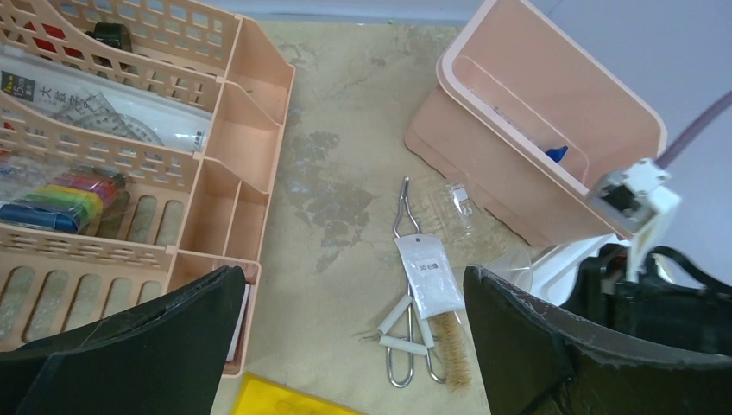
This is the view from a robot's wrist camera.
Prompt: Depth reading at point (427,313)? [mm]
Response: 400

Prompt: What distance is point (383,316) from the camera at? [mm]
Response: 404

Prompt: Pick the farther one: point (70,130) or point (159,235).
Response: point (159,235)

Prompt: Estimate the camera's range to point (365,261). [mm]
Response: 418

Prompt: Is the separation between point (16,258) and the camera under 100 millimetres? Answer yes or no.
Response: no

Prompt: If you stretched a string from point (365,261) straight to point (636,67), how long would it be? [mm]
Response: 577

